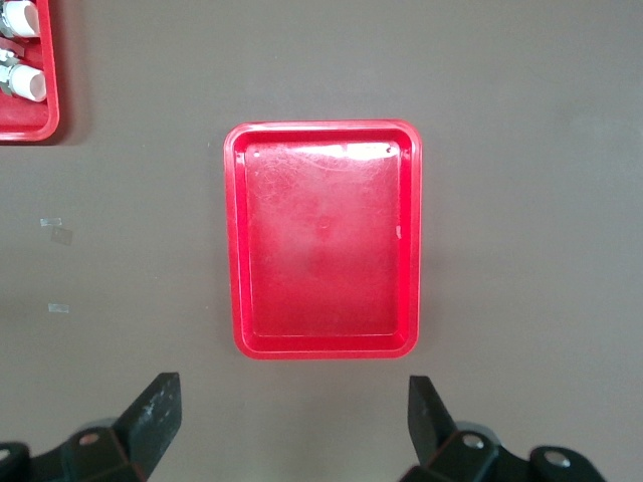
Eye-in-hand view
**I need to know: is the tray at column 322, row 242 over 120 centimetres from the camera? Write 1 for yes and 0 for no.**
0

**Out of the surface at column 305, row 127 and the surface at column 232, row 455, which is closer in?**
surface at column 305, row 127

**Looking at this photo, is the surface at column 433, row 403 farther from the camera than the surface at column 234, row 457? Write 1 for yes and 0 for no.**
0

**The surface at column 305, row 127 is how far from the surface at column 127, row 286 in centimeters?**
35.6

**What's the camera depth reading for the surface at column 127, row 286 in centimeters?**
58.1

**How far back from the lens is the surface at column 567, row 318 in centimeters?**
57.6

